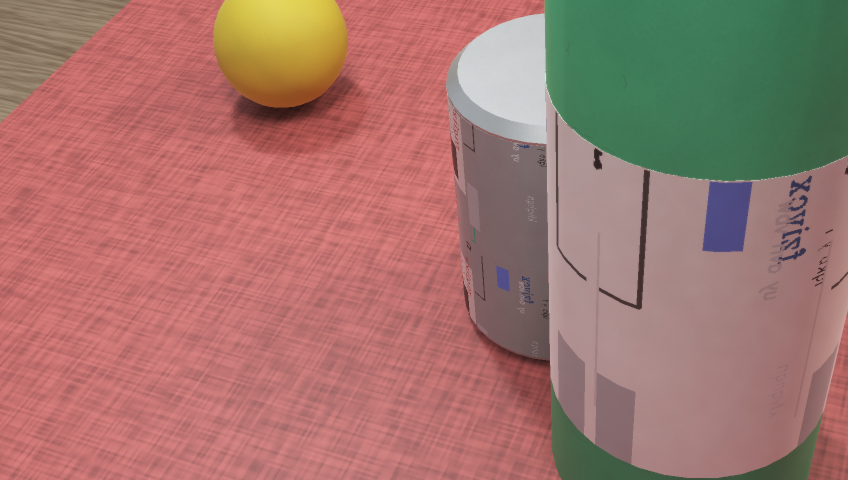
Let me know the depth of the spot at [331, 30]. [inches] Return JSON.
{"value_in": 21.1}
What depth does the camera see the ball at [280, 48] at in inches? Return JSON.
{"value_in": 20.7}
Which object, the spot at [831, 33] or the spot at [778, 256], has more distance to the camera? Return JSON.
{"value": "spot at [778, 256]"}
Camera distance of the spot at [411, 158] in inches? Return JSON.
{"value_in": 20.9}
